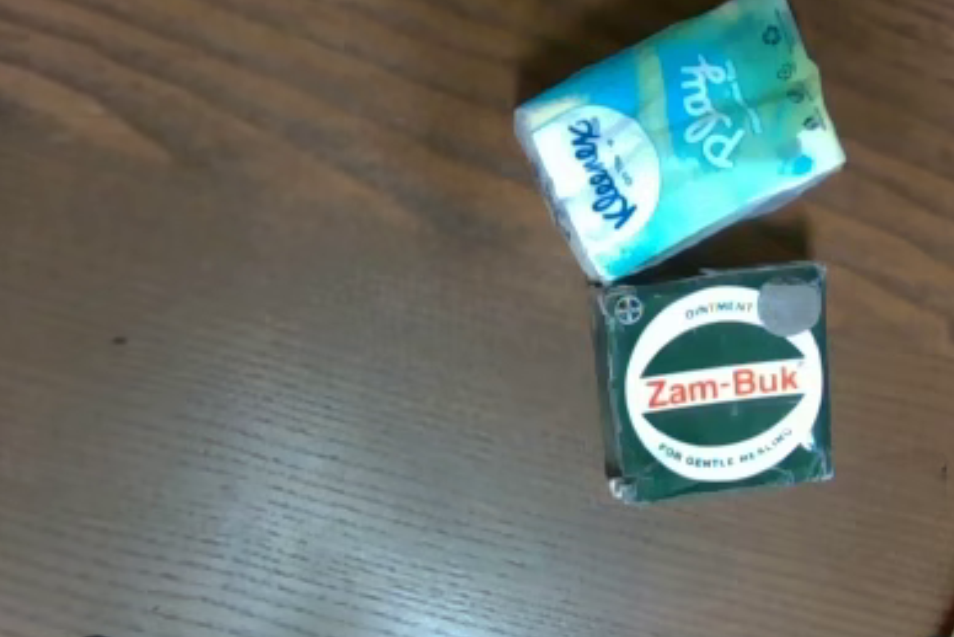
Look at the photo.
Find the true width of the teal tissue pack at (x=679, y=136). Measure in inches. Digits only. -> 2
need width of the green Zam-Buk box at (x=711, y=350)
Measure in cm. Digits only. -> 6
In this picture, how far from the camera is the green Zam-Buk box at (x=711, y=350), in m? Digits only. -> 0.22
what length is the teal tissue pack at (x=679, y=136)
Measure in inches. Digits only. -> 3
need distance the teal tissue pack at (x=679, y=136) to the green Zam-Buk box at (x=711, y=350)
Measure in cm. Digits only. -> 6
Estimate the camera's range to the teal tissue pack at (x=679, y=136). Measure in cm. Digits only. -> 20
